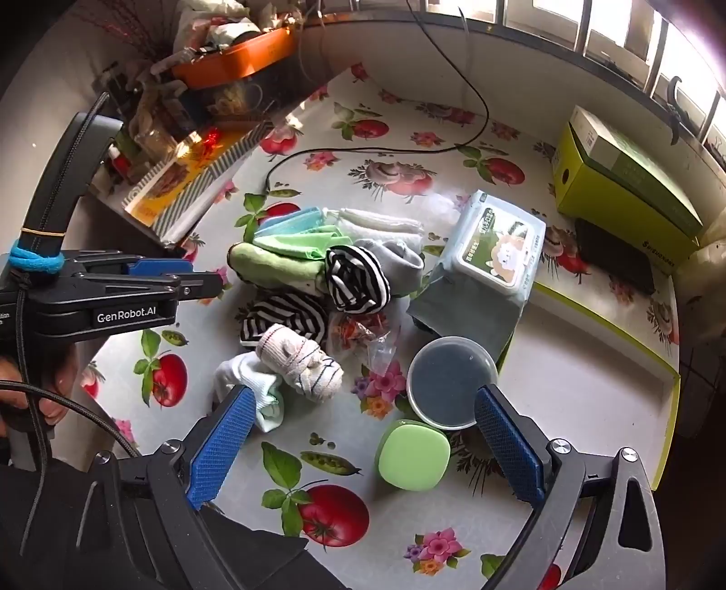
### Which object, pixel 507,438 or pixel 532,354, has more distance to the camera?
Pixel 532,354

### How far away does pixel 572,169 sit from the point where this was shot, in centimeters?
27.1 centimeters

### Has pixel 280,535 got more than 50 centimeters of space between it and the camera? True or false?
False

### Would you say pixel 159,154 sits under 30 centimeters away from the camera? True or false?
False

### What's the depth of pixel 414,278 in this frame, in centimeters?
24.9 centimeters

### Estimate how far from the lens pixel 403,387 is. (Unit: centimeters)
25.3 centimeters

